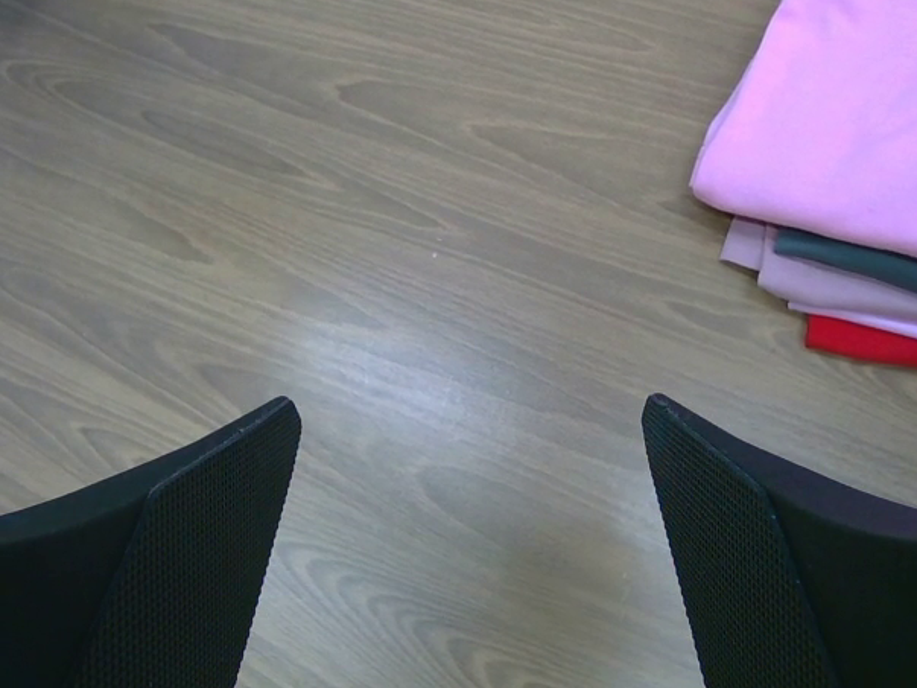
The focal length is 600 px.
Measured along the approach axis, the fingertips are short of the cloth @ (840, 137) by 16 cm.
For alignment with the cloth @ (840, 137), the direction of travel is right.
